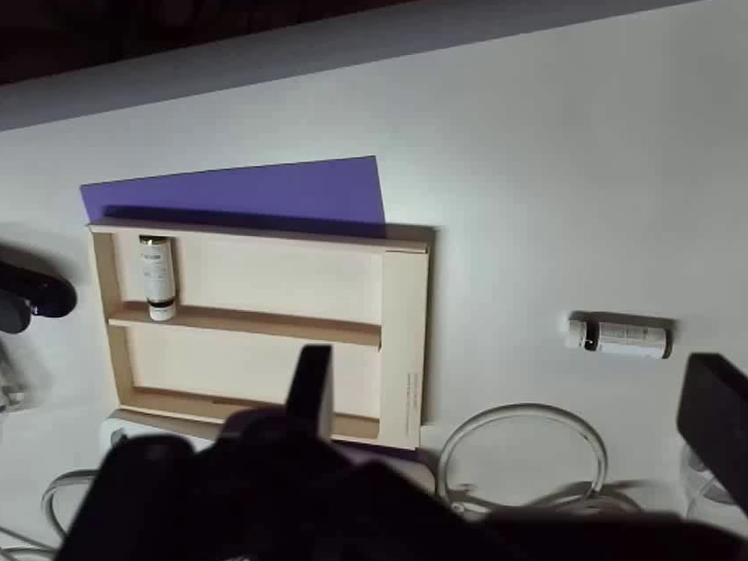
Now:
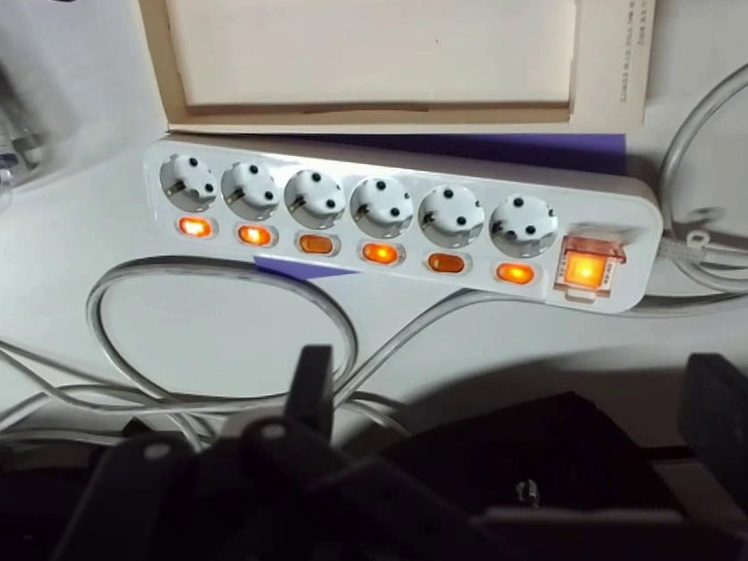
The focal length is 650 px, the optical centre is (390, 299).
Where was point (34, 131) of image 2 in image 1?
[18, 382]
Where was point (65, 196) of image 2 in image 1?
[35, 425]
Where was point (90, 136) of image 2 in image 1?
[61, 392]
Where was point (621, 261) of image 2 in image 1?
hidden
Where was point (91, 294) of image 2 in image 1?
[48, 491]
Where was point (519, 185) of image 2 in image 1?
hidden
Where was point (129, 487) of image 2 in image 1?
on the gripper
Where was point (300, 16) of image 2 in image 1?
[214, 350]
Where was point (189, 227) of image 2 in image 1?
hidden
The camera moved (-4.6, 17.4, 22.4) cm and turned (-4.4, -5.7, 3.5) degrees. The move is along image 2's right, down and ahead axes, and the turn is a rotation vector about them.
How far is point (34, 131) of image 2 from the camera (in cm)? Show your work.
Match in image 1: (18, 382)
Lens distortion: small
Corrected for the turn = (18, 382) rotated by (4.4, 5.7, -3.5) degrees = (106, 348)
Parallax in y = 348 − 131 = 217 px
Pixels from centre = 348 − 299 = 49 px
Depth = (focal length × move down − pixels from centre × move ahead) / parallax = (650 × 17.4 − 49 × 22.4) / 217 = (11310 − 1097.6) / 217 = 10212.4 / 217 = 47.1 cm
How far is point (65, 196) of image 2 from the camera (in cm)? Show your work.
Match in image 1: (35, 425)
Lens distortion: small
Corrected for the turn = (35, 425) rotated by (4.4, 5.7, -3.5) degrees = (125, 387)
Parallax in y = 387 − 196 = 191 px
Pixels from centre = 387 − 299 = 88 px
Depth = (focal length × move down − pixels from centre × move ahead) / parallax = (650 × 17.4 − 88 × 22.4) / 191 = (11310 − 1971.2) / 191 = 9338.8 / 191 = 48.9 cm
